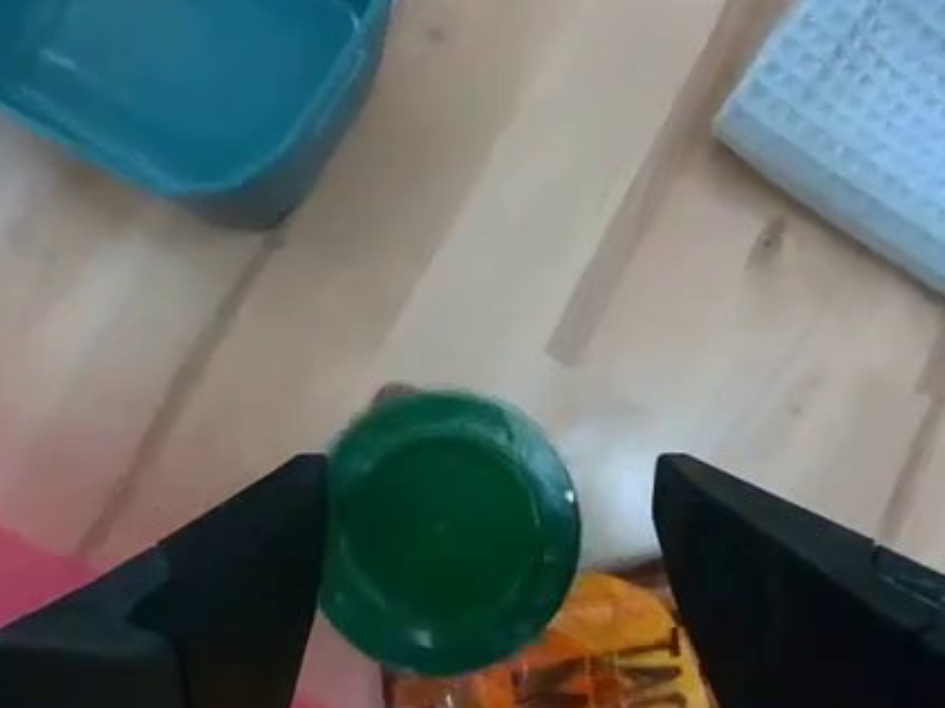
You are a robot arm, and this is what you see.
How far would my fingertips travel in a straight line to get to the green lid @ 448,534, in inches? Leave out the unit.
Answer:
0.4
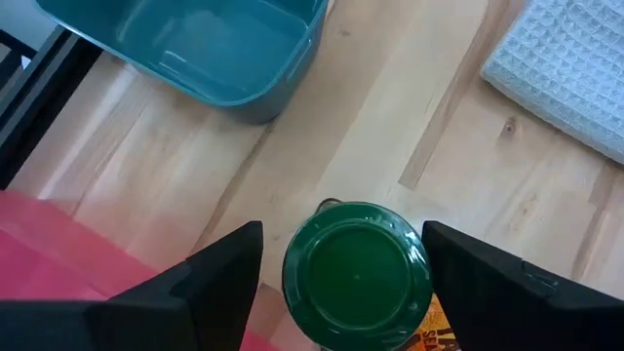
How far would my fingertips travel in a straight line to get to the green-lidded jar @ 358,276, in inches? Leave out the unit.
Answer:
0.8
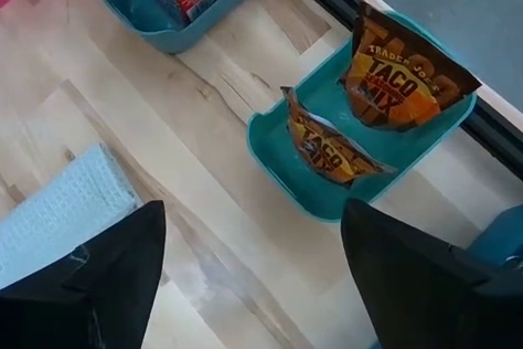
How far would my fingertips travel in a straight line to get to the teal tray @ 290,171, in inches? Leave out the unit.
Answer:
8.4
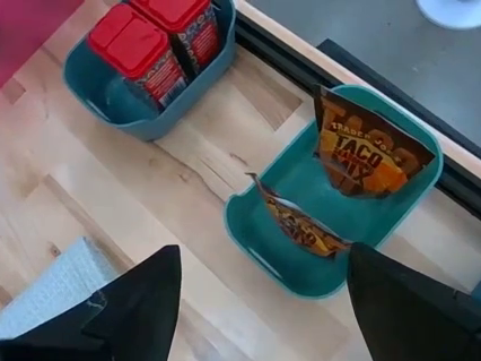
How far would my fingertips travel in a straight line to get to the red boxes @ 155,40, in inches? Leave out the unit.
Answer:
9.6
